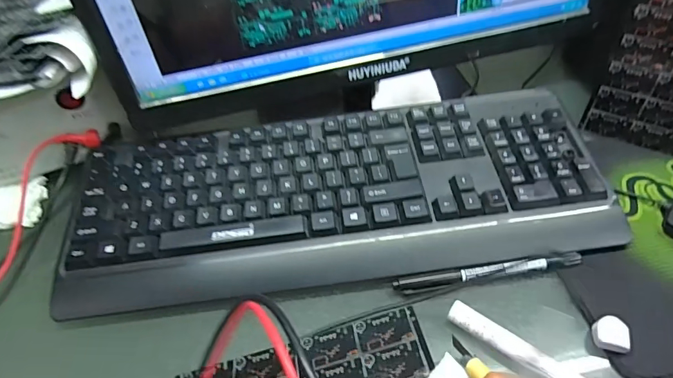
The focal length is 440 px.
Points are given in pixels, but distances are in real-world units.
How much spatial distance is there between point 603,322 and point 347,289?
17.5 centimetres

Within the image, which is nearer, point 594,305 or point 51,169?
point 594,305

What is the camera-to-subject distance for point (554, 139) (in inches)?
14.96

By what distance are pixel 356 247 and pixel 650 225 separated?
0.239m

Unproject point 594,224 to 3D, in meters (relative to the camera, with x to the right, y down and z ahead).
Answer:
(0.200, 0.028, 0.339)

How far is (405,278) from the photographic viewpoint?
1.075 ft

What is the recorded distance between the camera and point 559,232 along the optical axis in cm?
33.7

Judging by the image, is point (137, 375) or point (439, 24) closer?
point (439, 24)

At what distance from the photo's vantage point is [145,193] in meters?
0.366

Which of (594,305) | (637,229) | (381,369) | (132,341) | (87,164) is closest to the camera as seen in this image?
(381,369)

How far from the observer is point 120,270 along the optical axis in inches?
13.17

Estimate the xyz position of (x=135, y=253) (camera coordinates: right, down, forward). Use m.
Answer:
(-0.155, 0.050, 0.338)

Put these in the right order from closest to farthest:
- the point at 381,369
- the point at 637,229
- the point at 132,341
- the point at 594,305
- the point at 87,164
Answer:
1. the point at 381,369
2. the point at 594,305
3. the point at 637,229
4. the point at 87,164
5. the point at 132,341

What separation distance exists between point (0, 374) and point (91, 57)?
10.78 inches

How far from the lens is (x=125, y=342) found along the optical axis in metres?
0.483

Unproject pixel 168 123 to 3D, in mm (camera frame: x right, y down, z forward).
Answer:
(-154, -60, 403)

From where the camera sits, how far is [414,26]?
1.247ft

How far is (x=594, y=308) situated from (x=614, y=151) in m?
0.171

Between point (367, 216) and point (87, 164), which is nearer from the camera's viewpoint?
point (367, 216)

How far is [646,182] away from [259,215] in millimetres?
333

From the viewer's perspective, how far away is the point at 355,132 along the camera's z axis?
0.391 m

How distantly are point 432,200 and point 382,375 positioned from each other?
5.50 inches

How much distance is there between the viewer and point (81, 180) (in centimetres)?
38.9
